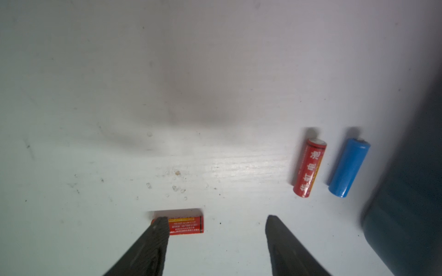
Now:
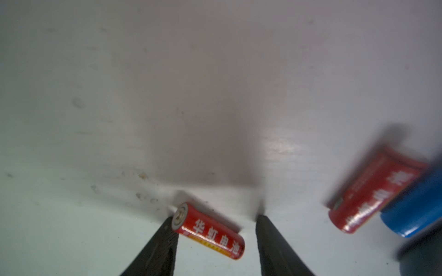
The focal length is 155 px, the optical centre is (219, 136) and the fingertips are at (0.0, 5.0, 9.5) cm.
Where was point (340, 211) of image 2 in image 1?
[297, 184]
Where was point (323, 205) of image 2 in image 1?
[289, 183]
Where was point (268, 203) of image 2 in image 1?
[255, 186]
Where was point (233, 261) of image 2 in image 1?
[239, 245]
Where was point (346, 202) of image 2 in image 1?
[298, 177]
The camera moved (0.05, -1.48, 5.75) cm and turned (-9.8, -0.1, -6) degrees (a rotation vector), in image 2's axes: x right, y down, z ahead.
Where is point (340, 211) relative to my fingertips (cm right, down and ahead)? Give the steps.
In image 1: (297, 184)
Lens distortion: small
Corrected for the turn = (297, 184) rotated by (9.8, 0.1, 6) degrees = (290, 164)
Shift in x = 290 − 340 = -50 px
Pixels from centre = 290 − 219 = 71 px
Depth = (focal length × move right − pixels from centre × move ahead) ÷ shift = (155 × 0.05 − 71 × 5.75) ÷ (-50) = (7.75 − 408.25) ÷ (-50) = -400.5 ÷ (-50) = 8.0 cm
Right of the camera ≈ 6.3 cm
Down from the camera ≈ 3.7 cm
From the fingertips = (right, down, depth) − fingertips = (6.3, 3.7, 8.0) − (0.0, 5.0, 9.5) = (6.3, -1.3, -1.5) cm
Would the fingertips close on that exact spot? no
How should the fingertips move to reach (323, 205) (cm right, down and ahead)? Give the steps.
In image 1: (289, 183)
Lens distortion: small
Corrected for the turn = (289, 183) rotated by (9.8, 0.1, 6) degrees = (283, 162)
Shift in y = 162 − 205 = -43 px
Pixels from centre = 162 − 136 = 26 px
Depth = (focal length × move down − pixels from centre × move ahead) ÷ shift = (155 × (-1.48) − 26 × 5.75) ÷ (-43) = (-229.4 − 149.5) ÷ (-43) = -378.9 ÷ (-43) = 8.8 cm
Right of the camera ≈ 6.0 cm
Down from the camera ≈ 3.7 cm
From the fingertips = (right, down, depth) − fingertips = (6.0, 3.7, 8.8) − (0.0, 5.0, 9.5) = (6.0, -1.3, -0.7) cm
Would the fingertips close on that exact spot? no
